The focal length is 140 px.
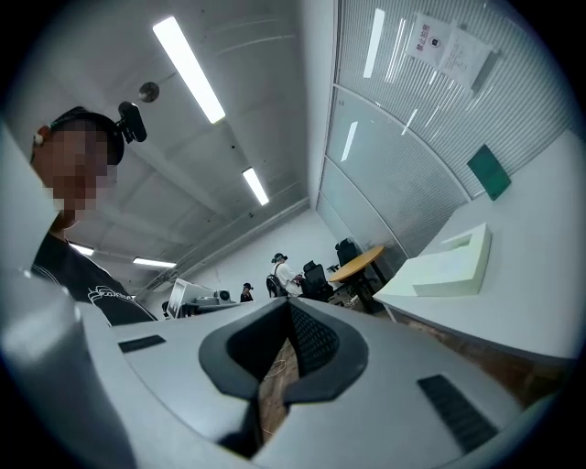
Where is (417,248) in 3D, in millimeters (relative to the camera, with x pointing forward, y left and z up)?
(1360, -1578, -212)

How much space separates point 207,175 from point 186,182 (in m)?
0.504

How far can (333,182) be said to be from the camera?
248.2cm

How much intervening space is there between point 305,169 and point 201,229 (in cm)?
370.1

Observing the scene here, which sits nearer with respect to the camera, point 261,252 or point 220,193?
point 220,193

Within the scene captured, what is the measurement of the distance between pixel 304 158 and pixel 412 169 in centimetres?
235.5

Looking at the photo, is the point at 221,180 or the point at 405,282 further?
the point at 221,180

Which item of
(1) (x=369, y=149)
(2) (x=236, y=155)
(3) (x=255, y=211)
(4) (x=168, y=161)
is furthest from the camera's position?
(3) (x=255, y=211)

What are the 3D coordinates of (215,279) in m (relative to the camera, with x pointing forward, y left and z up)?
(4.243, 2.570, -1.644)

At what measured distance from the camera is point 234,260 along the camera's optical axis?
4.328 metres

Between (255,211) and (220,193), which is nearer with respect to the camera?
(220,193)

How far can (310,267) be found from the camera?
305.4 cm

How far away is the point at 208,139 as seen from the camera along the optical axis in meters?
2.129

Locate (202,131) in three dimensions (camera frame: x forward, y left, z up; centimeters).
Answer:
(193.4, 160.2, 182.1)

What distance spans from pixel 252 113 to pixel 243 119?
0.207 metres

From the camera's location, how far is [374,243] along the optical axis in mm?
2261

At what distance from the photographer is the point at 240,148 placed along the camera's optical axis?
2.694m

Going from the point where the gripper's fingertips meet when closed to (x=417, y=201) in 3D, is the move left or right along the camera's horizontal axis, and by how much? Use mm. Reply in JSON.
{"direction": "right", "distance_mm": 1283}

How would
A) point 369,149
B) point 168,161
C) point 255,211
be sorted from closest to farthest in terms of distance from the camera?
point 369,149, point 168,161, point 255,211

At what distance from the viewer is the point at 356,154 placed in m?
1.547

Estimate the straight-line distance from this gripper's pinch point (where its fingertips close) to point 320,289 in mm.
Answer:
2760

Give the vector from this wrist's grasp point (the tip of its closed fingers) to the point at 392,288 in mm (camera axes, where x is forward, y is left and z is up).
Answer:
(508, -549, -249)

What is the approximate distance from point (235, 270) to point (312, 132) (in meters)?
4.272

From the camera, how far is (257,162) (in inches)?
122.97

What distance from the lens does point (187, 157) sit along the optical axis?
7.048 ft

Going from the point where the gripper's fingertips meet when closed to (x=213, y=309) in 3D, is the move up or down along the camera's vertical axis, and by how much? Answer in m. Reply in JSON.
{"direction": "down", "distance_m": 0.062}

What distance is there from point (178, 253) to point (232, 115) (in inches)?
191.55
